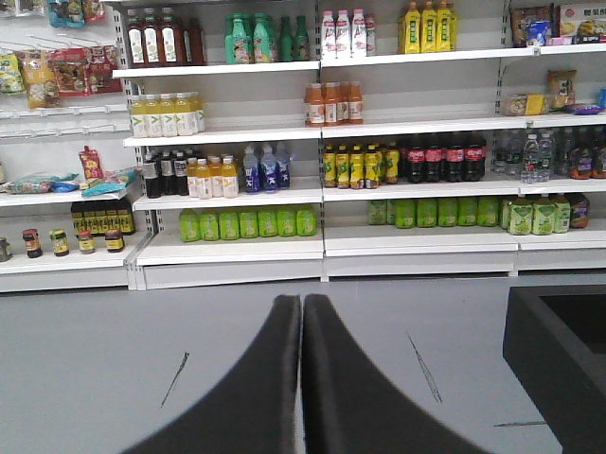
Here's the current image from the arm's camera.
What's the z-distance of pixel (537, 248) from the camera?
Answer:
~2.13 m
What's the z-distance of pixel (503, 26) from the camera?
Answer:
~2.20 m
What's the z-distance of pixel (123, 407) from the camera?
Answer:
~1.48 m
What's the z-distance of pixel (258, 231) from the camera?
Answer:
~2.35 m
